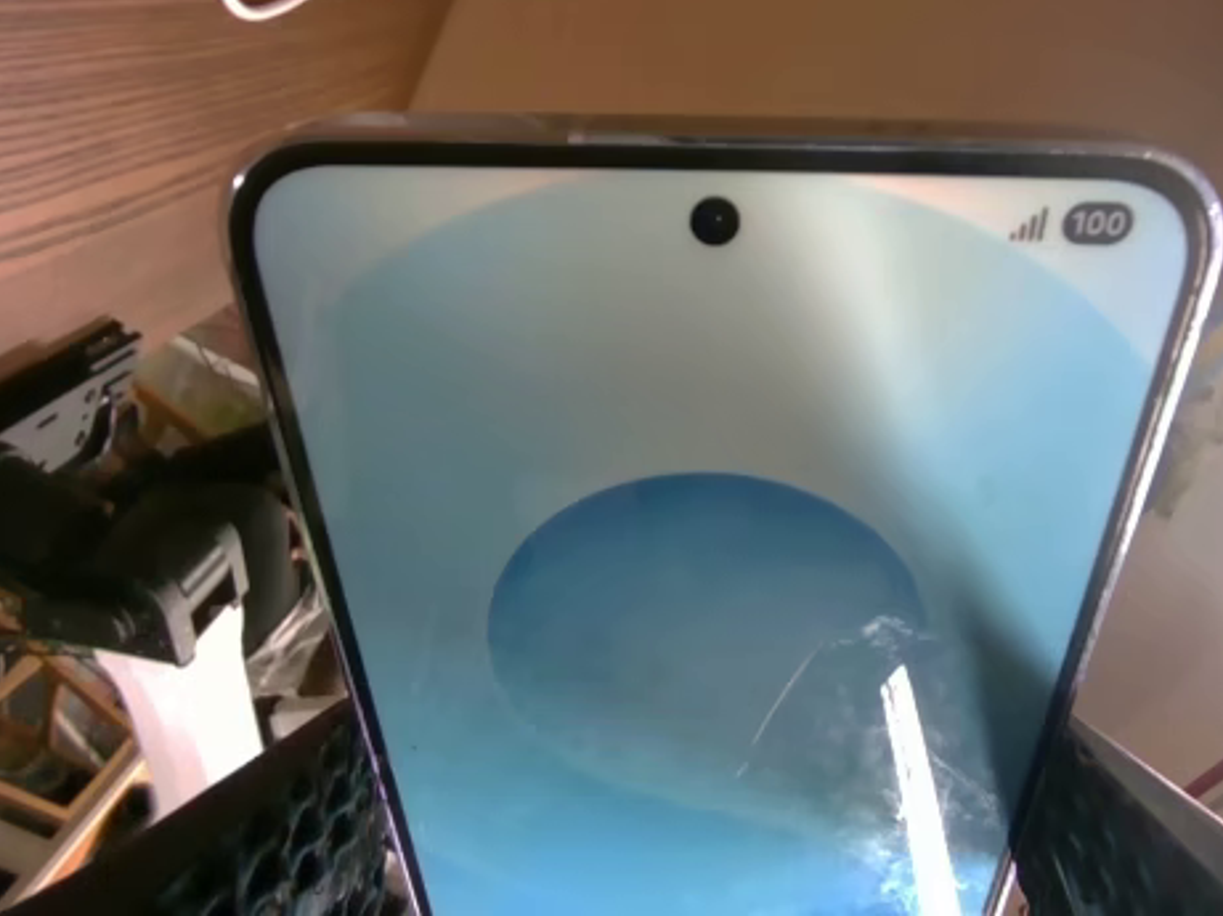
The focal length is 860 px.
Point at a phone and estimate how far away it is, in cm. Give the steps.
Pixel: (720, 396)
Edge pixels: (306, 526), (1129, 532)
Apparent span = √((1129 - 306)² + (532 - 526)²) = 823 px
Physical span ≈ 7.4 cm
Distance from the camera = focal length · physical span / apparent span = 860 · 7.4 / 823 = 7.7 cm
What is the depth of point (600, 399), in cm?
7.1
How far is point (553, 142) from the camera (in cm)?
6.3
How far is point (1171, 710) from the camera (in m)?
2.578
